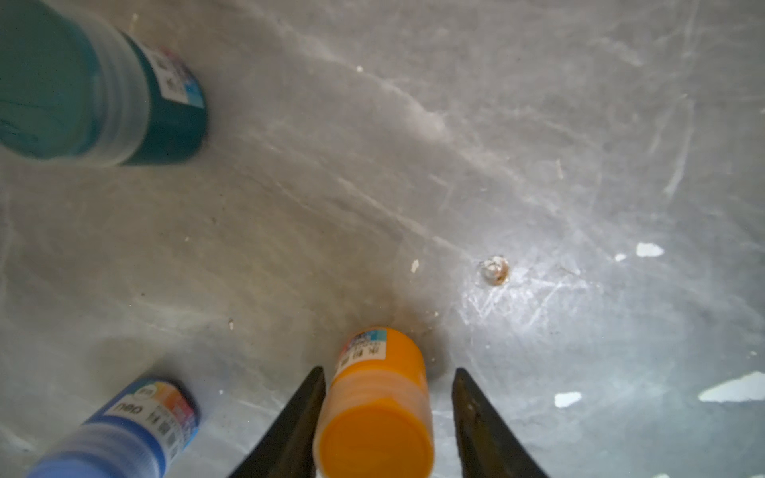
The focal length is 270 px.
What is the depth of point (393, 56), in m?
0.082
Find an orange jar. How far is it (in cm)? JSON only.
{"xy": [373, 440], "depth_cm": 7.0}
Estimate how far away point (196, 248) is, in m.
0.098
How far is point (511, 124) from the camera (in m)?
0.084
